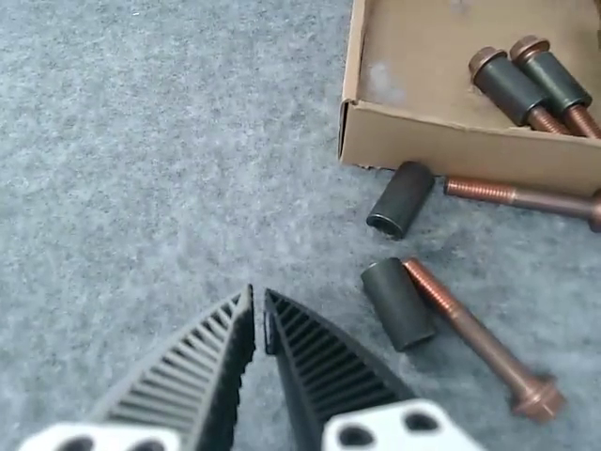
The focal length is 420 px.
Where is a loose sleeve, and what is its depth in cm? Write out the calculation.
Position in the image: (401, 199)
Edges: (382, 231), (423, 164)
Span in pixels = √((423 - 382)² + (231 - 164)²) = 79 px
True span ≈ 3.5 cm
Distance = focal length · true span / span in pixels = 420 · 3.5 / 79 = 18.6 cm
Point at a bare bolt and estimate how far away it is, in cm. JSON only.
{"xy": [516, 195], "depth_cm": 18.4}
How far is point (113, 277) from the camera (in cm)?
18.1
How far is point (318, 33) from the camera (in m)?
0.24
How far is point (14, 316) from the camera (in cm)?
17.7
